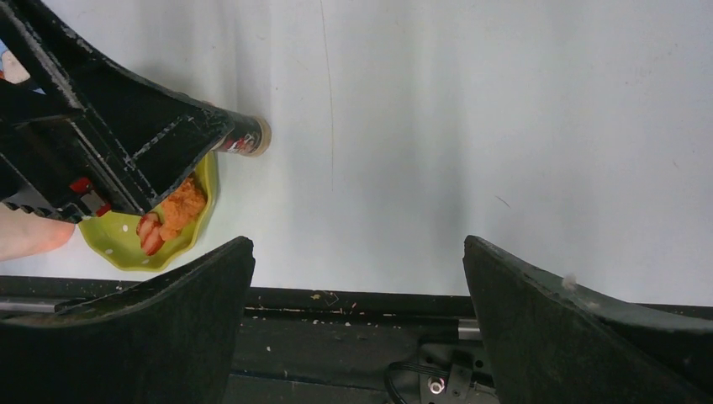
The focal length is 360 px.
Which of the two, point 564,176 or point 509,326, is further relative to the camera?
point 564,176

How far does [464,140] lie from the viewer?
29.9cm

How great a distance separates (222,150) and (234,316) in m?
0.208

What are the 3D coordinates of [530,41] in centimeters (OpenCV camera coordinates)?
(13.4, -12.7, 28.1)

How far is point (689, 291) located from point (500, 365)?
0.811 feet

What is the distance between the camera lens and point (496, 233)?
11.68 inches

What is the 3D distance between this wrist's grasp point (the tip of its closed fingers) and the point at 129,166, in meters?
0.106

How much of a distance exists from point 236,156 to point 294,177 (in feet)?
0.222

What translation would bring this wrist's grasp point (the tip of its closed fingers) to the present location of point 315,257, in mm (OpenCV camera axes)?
(-41, 34, 195)

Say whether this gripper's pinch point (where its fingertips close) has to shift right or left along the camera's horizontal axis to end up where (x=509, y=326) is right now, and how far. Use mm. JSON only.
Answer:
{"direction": "right", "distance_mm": 44}

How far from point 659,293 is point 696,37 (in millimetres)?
184

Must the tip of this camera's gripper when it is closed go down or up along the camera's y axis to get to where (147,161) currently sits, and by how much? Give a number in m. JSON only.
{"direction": "up", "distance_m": 0.038}

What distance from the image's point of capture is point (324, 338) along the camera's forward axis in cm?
34.4

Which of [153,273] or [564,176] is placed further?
[153,273]

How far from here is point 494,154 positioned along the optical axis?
0.293 meters

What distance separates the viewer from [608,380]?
0.210 ft

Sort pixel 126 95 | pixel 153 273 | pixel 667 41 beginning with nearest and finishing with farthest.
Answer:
pixel 126 95 → pixel 667 41 → pixel 153 273

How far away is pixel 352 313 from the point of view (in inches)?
13.37

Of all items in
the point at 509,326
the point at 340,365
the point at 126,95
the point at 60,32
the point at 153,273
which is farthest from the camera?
the point at 153,273

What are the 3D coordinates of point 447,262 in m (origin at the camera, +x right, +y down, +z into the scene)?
(0.075, 0.050, 0.310)

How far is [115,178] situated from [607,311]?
0.177 metres

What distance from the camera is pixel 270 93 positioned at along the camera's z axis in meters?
0.348

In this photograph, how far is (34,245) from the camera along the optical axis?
1.300 ft

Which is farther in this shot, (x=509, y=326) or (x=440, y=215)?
(x=440, y=215)

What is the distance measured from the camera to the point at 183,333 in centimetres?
9.0

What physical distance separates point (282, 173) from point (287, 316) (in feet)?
0.463

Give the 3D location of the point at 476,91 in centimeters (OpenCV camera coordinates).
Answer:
(9.5, -9.2, 29.5)
